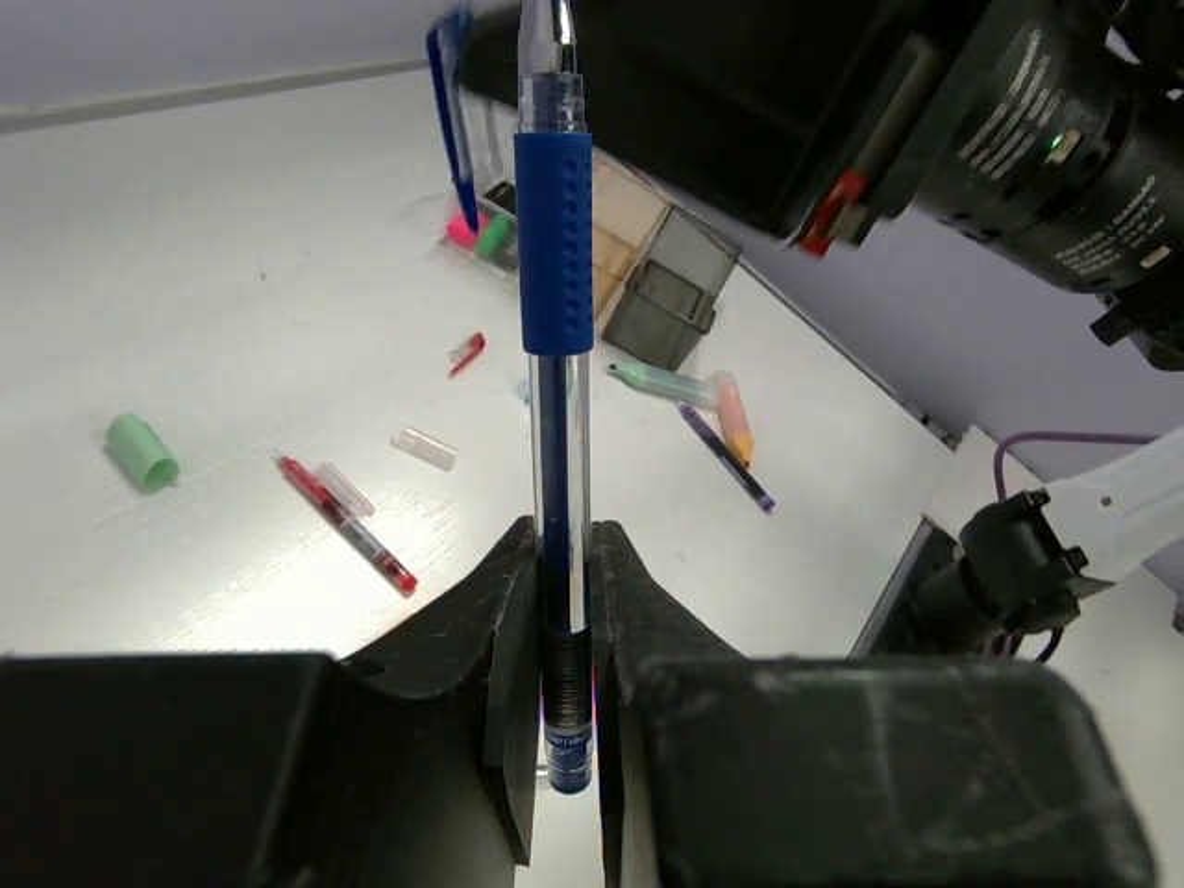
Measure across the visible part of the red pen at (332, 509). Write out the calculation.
Physical size: about 11.8 cm
Opposite edges: (280, 456), (412, 591)
Apparent size = sqrt((412 - 280)^2 + (591 - 456)^2) = 189 px
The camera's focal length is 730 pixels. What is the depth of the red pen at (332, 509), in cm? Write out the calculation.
Distance from the camera = focal length * physical size / apparent size = 730 * 11.8 / 189 = 45.6 cm
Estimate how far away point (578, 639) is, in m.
0.119
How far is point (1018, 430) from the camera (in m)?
0.771
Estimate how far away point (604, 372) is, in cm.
61.2
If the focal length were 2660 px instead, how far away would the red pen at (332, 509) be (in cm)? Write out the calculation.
Distance from the camera = focal length * physical size / apparent size = 2660 * 11.8 / 189 = 166.1 cm
